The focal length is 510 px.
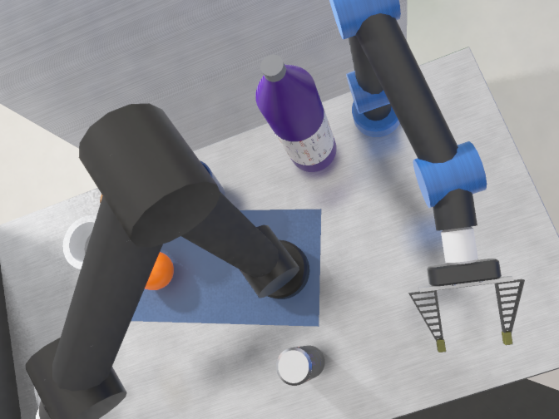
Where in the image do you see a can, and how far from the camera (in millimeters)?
(299, 364), 726 millimeters

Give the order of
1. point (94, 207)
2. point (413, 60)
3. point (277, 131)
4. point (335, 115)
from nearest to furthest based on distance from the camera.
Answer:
point (413, 60), point (277, 131), point (335, 115), point (94, 207)

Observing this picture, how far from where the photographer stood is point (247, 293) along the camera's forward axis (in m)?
0.91

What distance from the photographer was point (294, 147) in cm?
81.2

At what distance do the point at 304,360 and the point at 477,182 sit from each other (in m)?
0.34

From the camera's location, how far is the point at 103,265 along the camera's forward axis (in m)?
0.43

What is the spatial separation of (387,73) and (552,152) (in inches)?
53.97

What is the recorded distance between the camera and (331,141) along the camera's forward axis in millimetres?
873

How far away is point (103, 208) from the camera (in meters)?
0.40

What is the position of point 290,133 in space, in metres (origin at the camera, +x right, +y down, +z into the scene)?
(0.017, -0.113, 0.753)

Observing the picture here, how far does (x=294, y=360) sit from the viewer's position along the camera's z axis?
729 mm

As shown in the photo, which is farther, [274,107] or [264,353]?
[264,353]

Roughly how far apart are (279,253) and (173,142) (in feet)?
1.30

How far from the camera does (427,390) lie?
80.1cm

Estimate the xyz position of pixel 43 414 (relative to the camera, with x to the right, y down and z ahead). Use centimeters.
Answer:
(-28.6, 24.9, 63.0)

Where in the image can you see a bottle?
[295, 114]

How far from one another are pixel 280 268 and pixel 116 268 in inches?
13.60

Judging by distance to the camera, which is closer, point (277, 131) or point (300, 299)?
point (277, 131)

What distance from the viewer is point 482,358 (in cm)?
79.3
